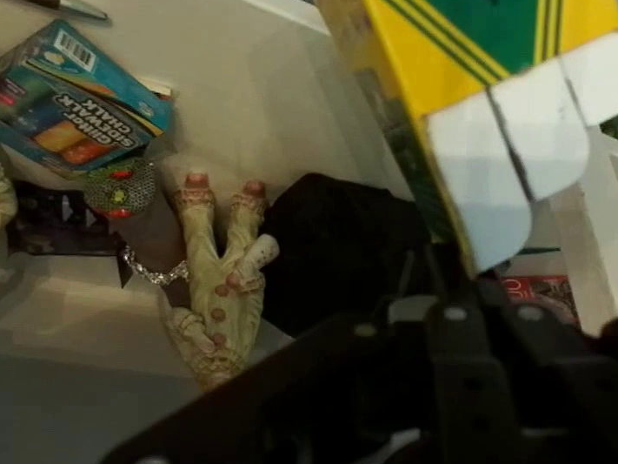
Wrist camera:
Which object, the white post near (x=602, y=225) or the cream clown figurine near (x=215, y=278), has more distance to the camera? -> cream clown figurine
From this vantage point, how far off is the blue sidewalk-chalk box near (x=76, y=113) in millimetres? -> 390
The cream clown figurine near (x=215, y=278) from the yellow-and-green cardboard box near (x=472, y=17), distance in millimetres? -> 375
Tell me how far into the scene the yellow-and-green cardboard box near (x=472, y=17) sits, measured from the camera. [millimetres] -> 128
